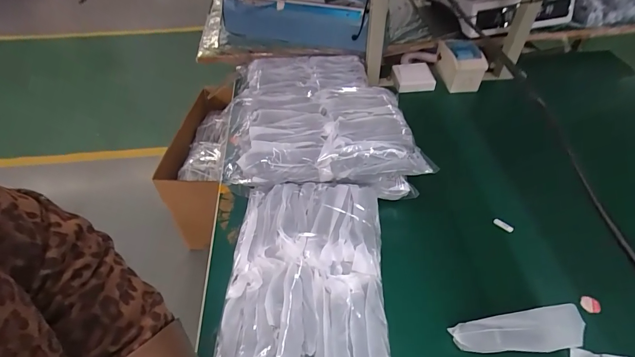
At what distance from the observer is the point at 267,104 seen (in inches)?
23.76

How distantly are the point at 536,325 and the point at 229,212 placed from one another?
1.548 feet

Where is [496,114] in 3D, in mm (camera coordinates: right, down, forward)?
(386, -139, 757)

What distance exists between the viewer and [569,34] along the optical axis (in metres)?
0.86

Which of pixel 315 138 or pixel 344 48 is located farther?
pixel 344 48

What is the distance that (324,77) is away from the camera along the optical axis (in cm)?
77.1

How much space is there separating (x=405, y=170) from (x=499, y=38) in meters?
0.52

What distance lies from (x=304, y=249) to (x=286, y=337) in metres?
0.12

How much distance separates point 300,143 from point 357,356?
306 mm

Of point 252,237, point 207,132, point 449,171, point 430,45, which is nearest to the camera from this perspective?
point 252,237

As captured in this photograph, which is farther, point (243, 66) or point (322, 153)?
point (243, 66)

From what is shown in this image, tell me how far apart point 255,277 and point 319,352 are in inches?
4.96

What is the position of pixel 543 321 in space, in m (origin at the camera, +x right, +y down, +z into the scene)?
(0.281, 0.178, 0.438)

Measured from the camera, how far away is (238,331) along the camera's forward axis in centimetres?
44.2

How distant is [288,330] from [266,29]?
0.74m

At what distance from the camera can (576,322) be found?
0.43 m

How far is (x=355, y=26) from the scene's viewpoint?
81.0 centimetres

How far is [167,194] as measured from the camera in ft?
3.87

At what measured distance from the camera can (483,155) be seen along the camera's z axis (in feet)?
2.41

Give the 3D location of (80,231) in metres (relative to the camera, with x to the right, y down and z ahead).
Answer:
(-0.210, 0.047, 0.312)

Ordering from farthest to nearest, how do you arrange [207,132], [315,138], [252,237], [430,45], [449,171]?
[207,132] > [430,45] > [449,171] > [315,138] > [252,237]

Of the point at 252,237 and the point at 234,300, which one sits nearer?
the point at 234,300

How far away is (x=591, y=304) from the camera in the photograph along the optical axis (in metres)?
0.48
